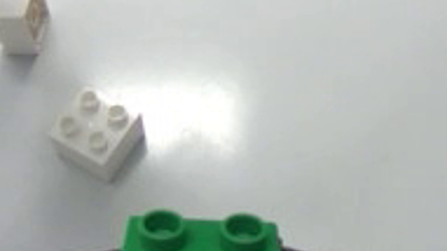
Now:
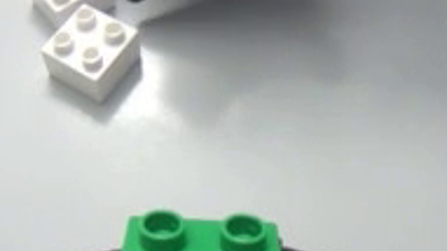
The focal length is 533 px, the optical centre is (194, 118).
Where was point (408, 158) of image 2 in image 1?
[405, 220]
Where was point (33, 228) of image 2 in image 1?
out of view
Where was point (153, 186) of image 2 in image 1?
out of view
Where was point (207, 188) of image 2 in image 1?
out of view
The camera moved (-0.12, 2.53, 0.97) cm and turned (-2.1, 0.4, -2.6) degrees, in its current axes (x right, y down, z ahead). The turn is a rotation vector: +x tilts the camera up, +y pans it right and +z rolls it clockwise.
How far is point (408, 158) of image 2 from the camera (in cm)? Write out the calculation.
In image 1: (405, 220)
Lens distortion: too large to triangulate
Depth by eye ≈ 22.3 cm
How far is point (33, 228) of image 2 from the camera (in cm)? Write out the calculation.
In image 1: out of view, so can't triangulate
Depth by eye ≈ 20.4 cm
